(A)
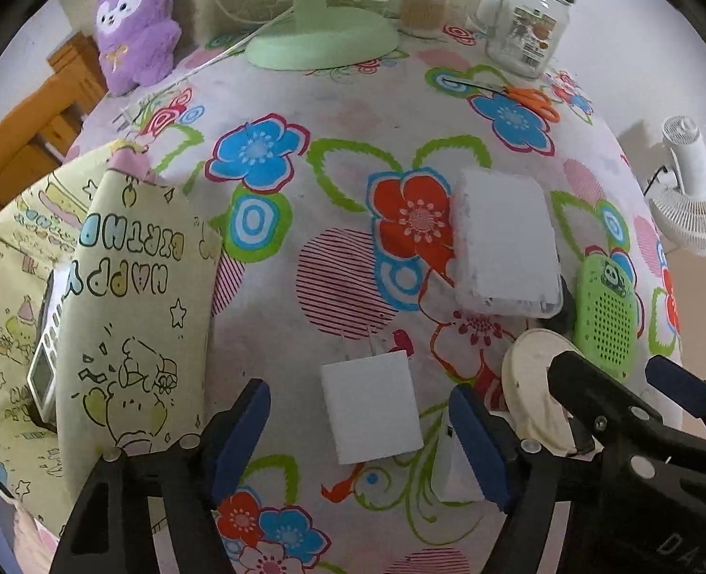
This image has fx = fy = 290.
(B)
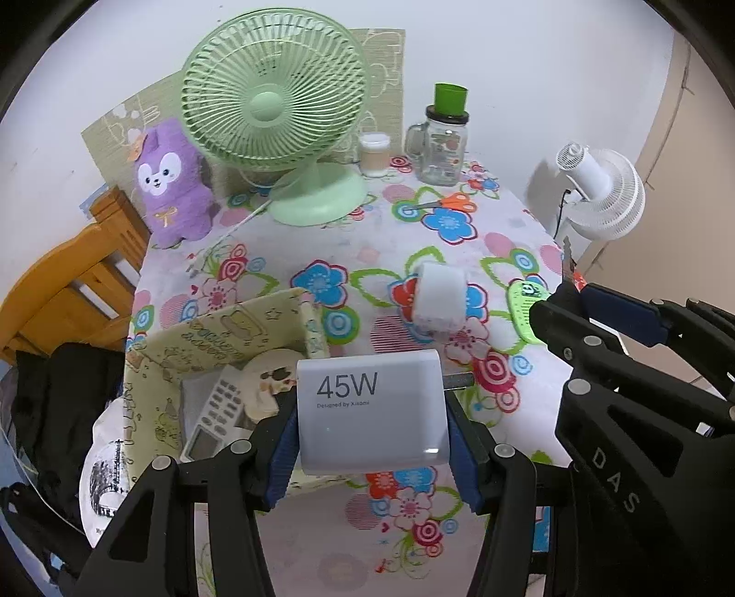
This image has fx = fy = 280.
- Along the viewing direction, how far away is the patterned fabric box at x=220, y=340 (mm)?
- 241 mm
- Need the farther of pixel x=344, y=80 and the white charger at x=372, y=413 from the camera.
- pixel x=344, y=80
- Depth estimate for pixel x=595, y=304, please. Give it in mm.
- 113 mm
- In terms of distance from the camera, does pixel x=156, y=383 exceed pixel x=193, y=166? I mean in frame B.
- no
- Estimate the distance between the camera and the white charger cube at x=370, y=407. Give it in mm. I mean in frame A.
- 116 mm
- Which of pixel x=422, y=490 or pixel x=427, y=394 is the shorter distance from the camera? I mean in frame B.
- pixel x=427, y=394
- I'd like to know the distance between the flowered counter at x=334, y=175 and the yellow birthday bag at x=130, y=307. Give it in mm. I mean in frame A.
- 141 mm
